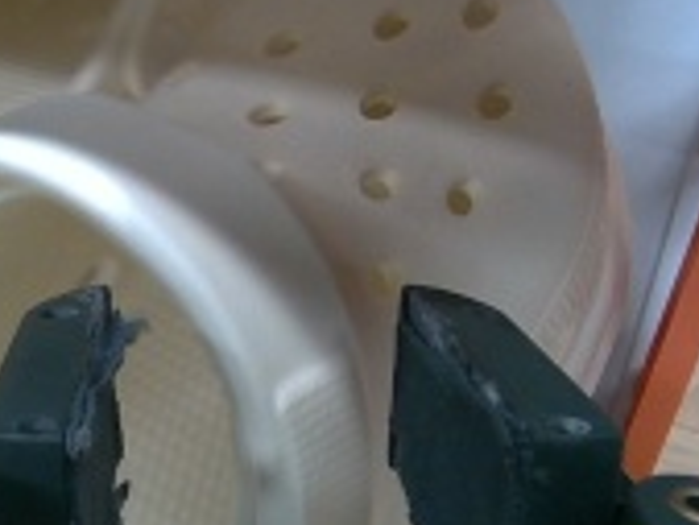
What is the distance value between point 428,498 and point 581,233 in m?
0.088

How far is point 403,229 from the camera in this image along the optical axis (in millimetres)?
173

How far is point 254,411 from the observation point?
0.099 meters

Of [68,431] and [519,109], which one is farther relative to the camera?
[519,109]

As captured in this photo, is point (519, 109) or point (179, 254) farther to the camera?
point (519, 109)

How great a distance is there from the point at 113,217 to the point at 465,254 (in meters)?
0.077

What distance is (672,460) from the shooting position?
21.9 cm

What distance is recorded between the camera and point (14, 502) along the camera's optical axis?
0.229 feet

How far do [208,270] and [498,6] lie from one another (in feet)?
0.357

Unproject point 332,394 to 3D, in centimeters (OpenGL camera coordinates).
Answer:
(-0.2, -1.7, -11.5)

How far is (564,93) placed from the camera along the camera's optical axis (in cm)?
18.1

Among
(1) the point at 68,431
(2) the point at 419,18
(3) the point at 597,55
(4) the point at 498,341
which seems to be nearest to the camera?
(1) the point at 68,431

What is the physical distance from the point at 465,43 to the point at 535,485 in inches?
5.08

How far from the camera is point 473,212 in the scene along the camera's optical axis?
0.175m

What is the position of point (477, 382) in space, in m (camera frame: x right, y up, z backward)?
(0.011, -0.011, -0.086)

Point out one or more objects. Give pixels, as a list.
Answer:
- cream clog (241, 440)

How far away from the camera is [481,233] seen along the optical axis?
17.2cm

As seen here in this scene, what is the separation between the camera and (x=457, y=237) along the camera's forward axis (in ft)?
0.565
